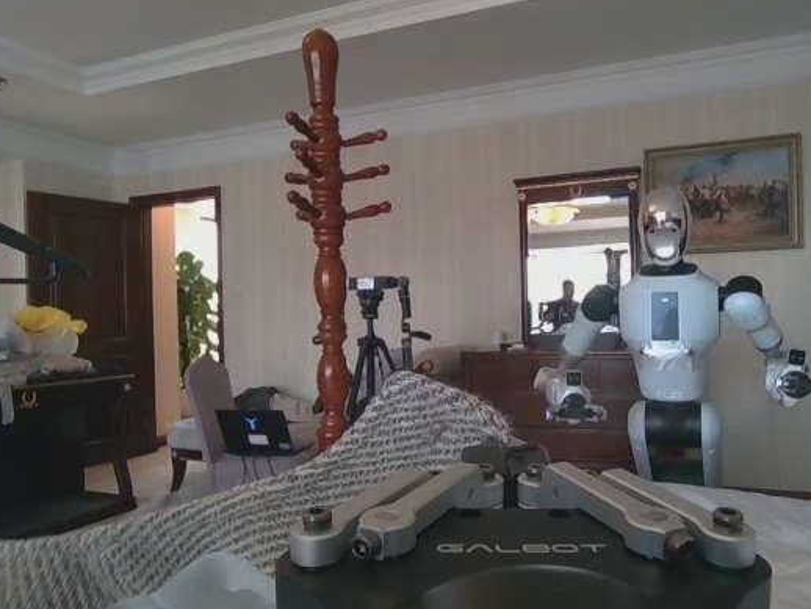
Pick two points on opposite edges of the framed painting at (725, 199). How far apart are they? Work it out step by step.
Real size ~ 59.1 cm
Edge pixels: (721, 143), (729, 251)
Size in pixels = sqrt((729 - 721)**2 + (251 - 143)**2) = 108 px
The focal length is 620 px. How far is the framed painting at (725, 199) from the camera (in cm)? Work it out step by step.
Depth = focal length * real size / size in pixels = 620 * 59.1 / 108 = 339.3 cm
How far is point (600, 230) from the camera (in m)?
3.548
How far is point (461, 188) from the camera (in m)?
3.912
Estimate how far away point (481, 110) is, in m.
3.858
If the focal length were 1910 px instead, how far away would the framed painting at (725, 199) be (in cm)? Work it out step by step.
Depth = focal length * real size / size in pixels = 1910 * 59.1 / 108 = 1045.2 cm
